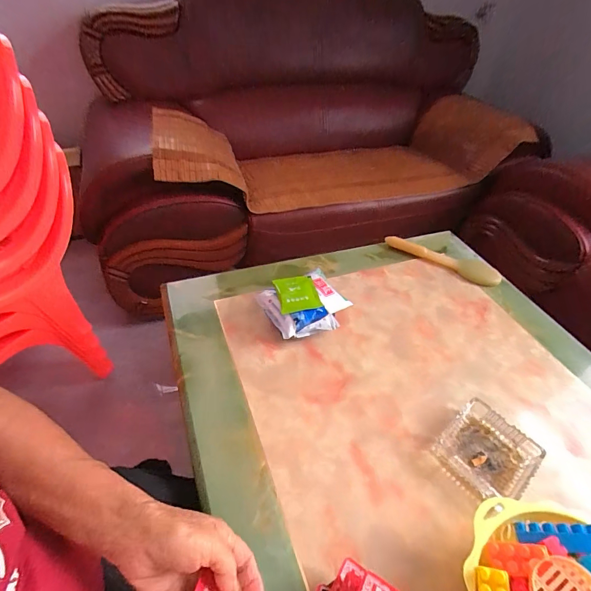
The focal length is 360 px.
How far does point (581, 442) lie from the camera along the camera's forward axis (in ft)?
1.918

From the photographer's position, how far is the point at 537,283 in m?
1.258

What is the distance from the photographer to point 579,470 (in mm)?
549

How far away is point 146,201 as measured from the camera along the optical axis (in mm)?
1096

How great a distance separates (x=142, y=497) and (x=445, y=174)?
1575 millimetres

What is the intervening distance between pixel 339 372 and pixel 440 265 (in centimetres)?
43.8

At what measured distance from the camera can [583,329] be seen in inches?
47.63

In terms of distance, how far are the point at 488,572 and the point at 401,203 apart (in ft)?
3.900

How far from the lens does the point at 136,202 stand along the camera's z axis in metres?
1.127

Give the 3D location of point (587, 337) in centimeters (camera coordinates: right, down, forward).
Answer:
(99.2, 14.4, 121.0)

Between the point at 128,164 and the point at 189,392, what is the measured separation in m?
0.845

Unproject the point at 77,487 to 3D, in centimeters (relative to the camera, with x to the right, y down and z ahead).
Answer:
(-17.9, 15.8, 29.3)

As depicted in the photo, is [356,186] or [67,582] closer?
[67,582]

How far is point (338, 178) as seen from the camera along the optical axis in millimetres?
1420

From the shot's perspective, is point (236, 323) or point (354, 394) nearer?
point (354, 394)

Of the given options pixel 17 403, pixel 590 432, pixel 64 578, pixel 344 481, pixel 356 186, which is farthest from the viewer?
pixel 356 186

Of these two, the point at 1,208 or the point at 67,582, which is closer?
the point at 67,582

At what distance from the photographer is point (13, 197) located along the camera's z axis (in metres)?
0.820

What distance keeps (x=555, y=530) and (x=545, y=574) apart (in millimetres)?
74

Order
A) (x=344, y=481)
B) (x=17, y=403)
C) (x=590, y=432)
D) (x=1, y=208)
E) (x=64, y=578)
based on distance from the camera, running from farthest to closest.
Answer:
1. (x=1, y=208)
2. (x=590, y=432)
3. (x=344, y=481)
4. (x=17, y=403)
5. (x=64, y=578)

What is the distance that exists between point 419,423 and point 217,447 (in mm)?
328

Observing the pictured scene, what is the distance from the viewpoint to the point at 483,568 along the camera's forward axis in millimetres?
392

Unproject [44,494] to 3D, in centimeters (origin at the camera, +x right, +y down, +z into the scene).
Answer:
(-20.3, 16.1, 28.9)
